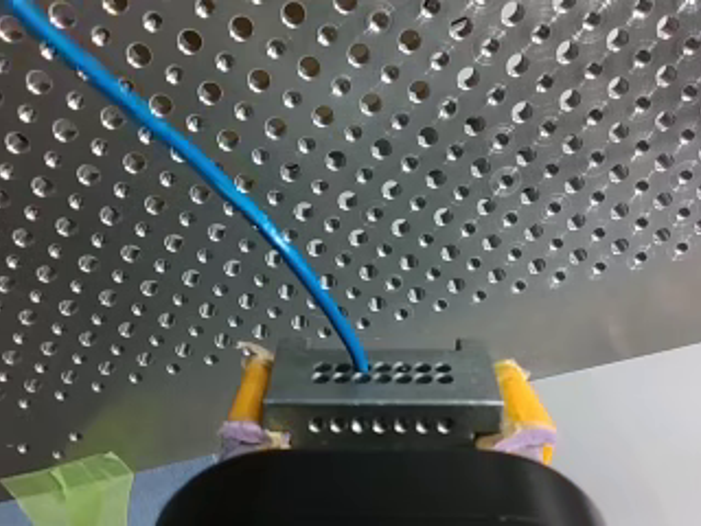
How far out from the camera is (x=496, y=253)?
312 mm

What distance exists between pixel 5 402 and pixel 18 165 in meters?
0.14

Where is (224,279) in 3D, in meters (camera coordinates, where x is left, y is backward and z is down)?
(0.059, -0.312, 0.008)

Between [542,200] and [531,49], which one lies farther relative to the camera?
[542,200]

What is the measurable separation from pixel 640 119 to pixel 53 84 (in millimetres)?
237

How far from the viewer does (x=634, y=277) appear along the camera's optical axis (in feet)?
1.07

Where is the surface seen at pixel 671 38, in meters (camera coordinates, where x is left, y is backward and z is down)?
(-0.127, -0.261, -0.089)

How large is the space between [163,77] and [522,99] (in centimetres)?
14.3

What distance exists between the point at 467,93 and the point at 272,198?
9.5 centimetres

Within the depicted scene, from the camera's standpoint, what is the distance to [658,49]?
0.26 metres

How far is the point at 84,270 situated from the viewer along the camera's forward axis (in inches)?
12.02

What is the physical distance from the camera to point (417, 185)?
291 mm

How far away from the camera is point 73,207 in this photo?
0.944 feet

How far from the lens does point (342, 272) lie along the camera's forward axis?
31.4 cm

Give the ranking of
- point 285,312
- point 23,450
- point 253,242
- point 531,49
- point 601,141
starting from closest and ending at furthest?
point 531,49
point 601,141
point 253,242
point 285,312
point 23,450

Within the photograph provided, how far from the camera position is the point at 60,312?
0.32 metres

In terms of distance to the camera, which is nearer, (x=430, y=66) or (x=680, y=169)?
(x=430, y=66)

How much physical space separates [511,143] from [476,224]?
0.04 metres

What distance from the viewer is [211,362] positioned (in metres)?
0.34

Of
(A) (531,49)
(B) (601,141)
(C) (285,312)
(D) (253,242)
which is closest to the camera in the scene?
(A) (531,49)

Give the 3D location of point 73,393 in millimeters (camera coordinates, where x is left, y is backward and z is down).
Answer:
(143, -347, 68)

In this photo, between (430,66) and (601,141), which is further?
(601,141)

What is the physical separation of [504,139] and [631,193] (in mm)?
68
